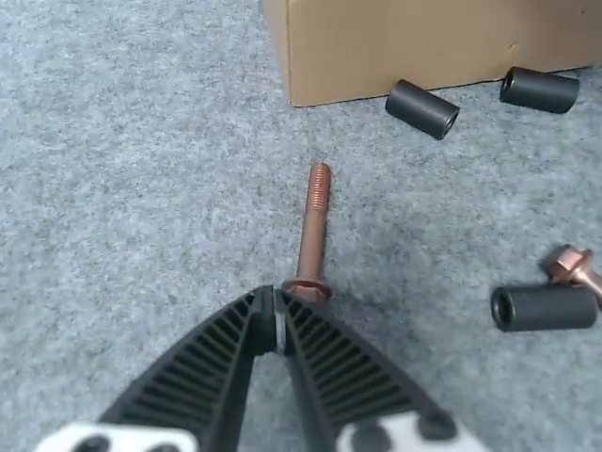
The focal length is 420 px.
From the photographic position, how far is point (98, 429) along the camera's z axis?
2.86 inches

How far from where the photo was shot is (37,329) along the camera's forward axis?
0.575ft

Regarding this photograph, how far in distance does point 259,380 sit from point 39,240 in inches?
4.69

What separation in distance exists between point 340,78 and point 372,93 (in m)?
0.02

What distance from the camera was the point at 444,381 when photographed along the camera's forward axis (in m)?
0.17

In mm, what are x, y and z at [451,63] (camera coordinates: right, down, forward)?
(80, -86, 226)

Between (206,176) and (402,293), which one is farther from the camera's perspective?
(206,176)

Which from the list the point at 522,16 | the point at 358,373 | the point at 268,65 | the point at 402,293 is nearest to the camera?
the point at 358,373

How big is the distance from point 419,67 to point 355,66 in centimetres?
3.7

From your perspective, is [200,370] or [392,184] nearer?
[200,370]

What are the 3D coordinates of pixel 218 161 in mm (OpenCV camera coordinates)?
(-41, -33, 217)

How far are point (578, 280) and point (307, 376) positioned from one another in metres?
0.14

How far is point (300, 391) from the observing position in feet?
0.32

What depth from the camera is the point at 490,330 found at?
177 mm

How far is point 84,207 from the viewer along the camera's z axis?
203 mm

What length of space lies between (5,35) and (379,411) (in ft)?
1.01

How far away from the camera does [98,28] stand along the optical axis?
264 millimetres

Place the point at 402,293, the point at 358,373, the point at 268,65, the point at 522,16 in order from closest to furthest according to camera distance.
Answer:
the point at 358,373 → the point at 402,293 → the point at 522,16 → the point at 268,65

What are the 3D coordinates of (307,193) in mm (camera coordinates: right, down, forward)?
(4, -16, 208)

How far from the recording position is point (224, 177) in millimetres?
212

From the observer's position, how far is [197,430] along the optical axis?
7.9cm

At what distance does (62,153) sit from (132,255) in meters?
0.07

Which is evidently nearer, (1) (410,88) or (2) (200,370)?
(2) (200,370)
